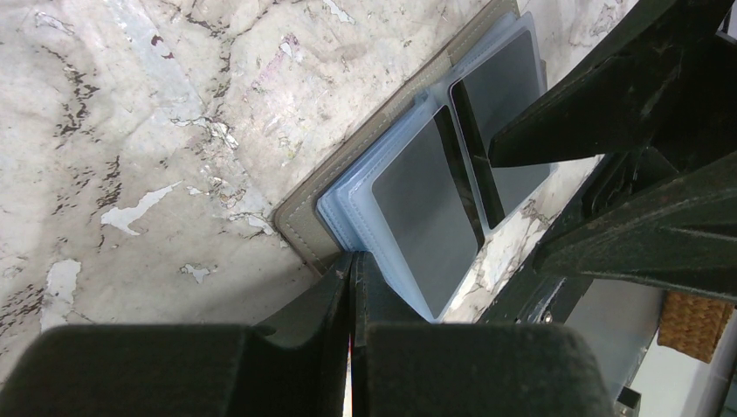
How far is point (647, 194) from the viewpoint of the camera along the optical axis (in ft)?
0.35

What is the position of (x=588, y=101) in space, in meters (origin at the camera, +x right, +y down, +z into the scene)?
(0.088, -0.043, 0.151)

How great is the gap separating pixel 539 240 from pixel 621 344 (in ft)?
1.32

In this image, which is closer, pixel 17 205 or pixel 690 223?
pixel 17 205

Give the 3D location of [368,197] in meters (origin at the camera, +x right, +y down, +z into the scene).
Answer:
(0.000, -0.004, 0.134)

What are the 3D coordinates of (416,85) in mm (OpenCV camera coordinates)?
(20, -51, 158)

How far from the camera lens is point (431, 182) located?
0.515 ft

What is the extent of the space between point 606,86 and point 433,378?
6.20 inches

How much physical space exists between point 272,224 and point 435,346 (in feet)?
0.34

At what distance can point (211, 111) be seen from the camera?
4.24 inches

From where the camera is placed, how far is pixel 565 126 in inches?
6.21

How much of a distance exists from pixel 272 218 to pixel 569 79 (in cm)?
12.6

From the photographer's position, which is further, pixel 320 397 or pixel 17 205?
pixel 17 205

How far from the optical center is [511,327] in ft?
0.11

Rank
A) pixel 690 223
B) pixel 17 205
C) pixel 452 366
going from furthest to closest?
pixel 690 223
pixel 17 205
pixel 452 366

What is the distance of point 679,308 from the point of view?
2.214 feet

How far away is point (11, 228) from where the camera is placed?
0.09m

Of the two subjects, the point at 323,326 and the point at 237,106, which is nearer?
the point at 323,326

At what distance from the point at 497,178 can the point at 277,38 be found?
0.12 m

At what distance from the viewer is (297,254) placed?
0.453ft

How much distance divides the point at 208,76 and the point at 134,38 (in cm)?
1.9

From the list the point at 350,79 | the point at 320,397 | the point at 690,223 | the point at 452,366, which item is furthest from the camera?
the point at 350,79

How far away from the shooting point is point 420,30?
153mm
